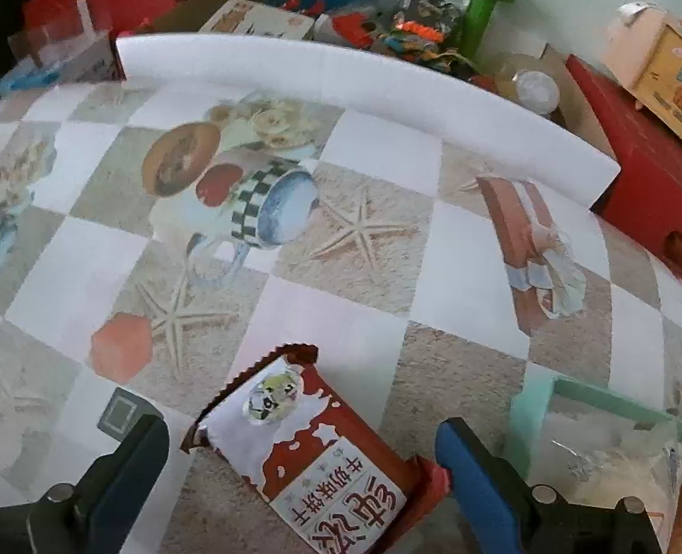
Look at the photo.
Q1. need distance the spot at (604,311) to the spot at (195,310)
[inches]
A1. 8.4 in

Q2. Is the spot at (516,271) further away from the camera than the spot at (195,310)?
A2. Yes

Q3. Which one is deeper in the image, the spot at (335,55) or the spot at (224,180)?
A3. The spot at (335,55)

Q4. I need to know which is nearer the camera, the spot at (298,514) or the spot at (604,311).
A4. The spot at (298,514)

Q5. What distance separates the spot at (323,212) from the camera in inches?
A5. 6.6 in

